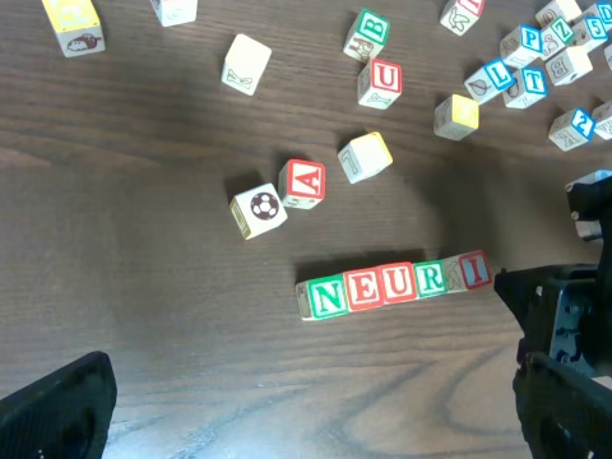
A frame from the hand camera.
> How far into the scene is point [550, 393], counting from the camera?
80 mm
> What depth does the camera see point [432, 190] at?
392 mm
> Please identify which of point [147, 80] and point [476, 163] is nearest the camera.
point [147, 80]
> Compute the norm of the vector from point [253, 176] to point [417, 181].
156 mm
